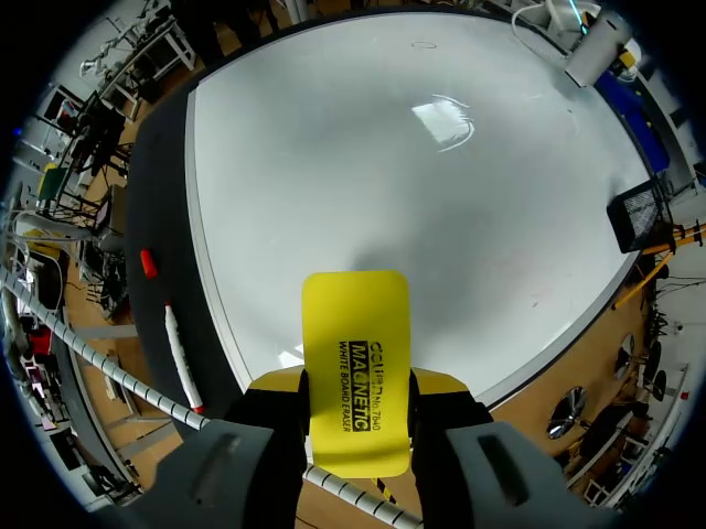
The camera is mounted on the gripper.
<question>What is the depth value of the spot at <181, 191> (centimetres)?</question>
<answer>Approx. 21.4 cm</answer>
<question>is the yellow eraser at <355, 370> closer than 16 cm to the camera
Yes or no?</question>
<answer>Yes</answer>
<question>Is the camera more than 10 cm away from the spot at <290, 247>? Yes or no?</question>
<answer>Yes</answer>
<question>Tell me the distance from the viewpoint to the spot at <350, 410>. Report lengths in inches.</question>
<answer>Approx. 3.4 in</answer>
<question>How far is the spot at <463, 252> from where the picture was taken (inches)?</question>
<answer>Approx. 7.0 in</answer>
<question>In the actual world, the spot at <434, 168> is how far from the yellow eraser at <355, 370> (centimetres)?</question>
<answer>Approx. 17.9 cm</answer>
